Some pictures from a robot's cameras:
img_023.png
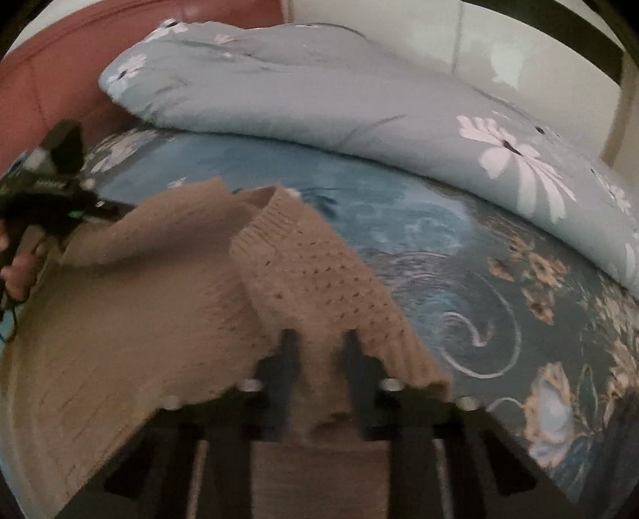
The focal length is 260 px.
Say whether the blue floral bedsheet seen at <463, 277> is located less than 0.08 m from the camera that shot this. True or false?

False

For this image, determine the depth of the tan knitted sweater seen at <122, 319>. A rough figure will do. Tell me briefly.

Maybe 0.15 m.

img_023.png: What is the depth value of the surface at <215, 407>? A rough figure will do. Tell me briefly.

Looks like 0.06 m.

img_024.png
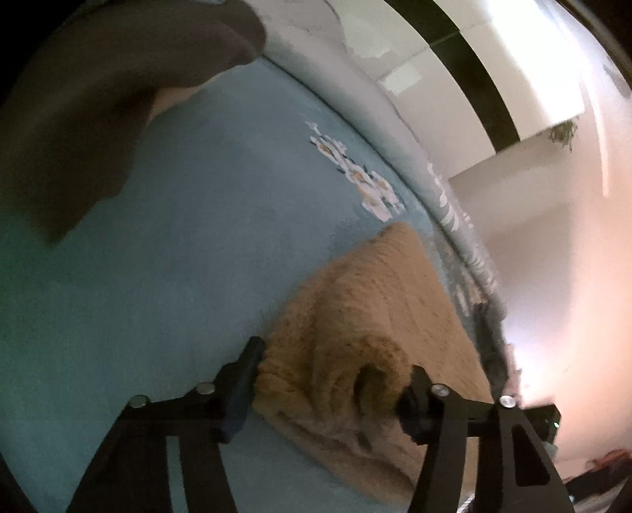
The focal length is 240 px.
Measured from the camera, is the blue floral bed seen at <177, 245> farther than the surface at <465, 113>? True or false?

False

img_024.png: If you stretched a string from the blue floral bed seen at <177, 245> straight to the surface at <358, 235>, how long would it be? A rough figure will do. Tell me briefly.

I'd say 0.19 m.

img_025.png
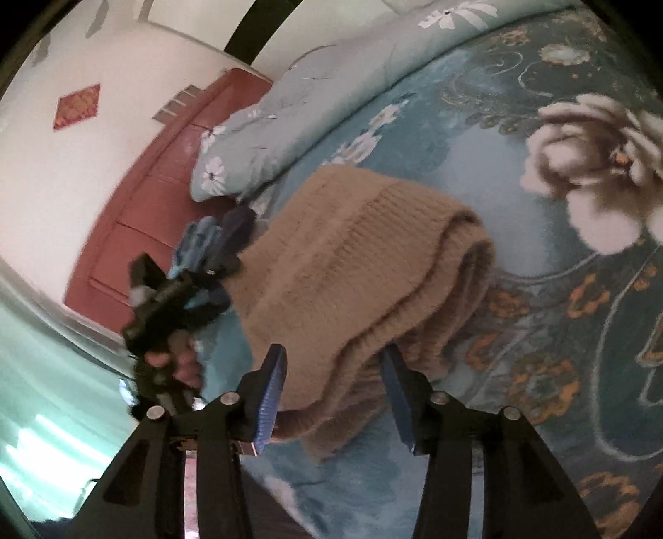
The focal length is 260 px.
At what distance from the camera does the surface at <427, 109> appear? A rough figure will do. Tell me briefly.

Approximately 0.26 m.

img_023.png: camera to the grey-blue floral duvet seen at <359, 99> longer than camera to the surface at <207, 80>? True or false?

False

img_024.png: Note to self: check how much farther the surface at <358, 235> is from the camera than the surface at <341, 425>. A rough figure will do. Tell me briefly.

0.17 m, approximately.

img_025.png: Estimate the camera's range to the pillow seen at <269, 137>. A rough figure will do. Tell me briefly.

Estimated at 0.77 m.

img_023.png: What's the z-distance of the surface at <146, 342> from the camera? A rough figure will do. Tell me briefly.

0.14 m from the camera.

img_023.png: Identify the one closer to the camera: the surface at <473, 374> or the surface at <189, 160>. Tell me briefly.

The surface at <473, 374> is the nearer one.

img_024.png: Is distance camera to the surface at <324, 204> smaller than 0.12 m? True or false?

False

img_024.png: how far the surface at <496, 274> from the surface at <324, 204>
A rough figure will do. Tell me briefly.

Around 1.09 m.

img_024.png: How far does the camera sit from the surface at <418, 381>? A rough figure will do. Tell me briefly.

0.09 m.

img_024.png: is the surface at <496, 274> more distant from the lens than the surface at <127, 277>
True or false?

True

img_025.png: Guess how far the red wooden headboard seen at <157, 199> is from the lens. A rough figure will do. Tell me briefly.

It's roughly 0.88 m from the lens.

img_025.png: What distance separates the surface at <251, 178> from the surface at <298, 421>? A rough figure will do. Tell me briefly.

They're about 0.82 m apart.

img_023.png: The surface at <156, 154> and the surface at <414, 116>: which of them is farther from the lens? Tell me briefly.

It would be the surface at <156, 154>.

